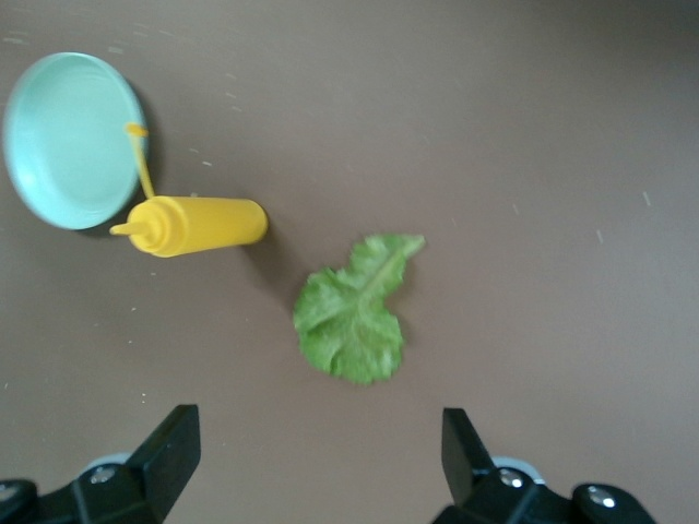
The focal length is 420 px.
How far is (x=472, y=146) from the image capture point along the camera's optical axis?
0.38 meters

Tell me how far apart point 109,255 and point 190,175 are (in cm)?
15.4

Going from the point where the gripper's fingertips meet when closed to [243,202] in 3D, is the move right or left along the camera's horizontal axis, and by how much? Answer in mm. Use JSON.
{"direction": "left", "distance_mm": 99}

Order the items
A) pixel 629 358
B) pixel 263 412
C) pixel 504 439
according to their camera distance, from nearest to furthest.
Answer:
pixel 629 358 → pixel 504 439 → pixel 263 412

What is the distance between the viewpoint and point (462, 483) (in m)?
0.12

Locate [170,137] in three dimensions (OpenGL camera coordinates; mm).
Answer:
(-204, 143, -473)

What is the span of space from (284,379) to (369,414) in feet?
0.33

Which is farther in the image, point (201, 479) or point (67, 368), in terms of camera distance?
point (67, 368)

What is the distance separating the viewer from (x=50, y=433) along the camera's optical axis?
57.2 cm

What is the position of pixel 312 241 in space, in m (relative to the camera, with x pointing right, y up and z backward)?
(-0.041, 0.023, -0.438)

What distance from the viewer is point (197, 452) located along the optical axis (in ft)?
0.48

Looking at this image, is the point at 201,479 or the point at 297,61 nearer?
the point at 297,61

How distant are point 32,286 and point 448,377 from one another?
0.55 m

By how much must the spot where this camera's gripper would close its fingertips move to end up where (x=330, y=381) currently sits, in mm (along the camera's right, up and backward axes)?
(-12, -65, -284)

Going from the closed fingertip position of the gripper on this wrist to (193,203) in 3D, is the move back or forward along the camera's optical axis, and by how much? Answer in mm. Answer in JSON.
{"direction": "forward", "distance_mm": 181}

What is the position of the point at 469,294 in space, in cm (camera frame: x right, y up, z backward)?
(11.0, -2.9, -39.7)

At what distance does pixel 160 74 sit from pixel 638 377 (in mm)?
568

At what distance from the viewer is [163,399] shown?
0.51 metres

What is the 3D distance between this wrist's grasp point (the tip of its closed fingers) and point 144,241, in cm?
21.9

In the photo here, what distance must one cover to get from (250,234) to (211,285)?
9.6cm

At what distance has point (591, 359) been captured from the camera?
14.66 inches

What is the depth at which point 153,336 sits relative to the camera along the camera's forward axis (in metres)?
0.51

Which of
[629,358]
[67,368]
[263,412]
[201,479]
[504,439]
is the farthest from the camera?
[67,368]

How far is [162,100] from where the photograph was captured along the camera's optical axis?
47.2cm

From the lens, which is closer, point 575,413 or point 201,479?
point 575,413

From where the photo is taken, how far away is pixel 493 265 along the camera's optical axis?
1.274ft

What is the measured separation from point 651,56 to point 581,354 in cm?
25.4
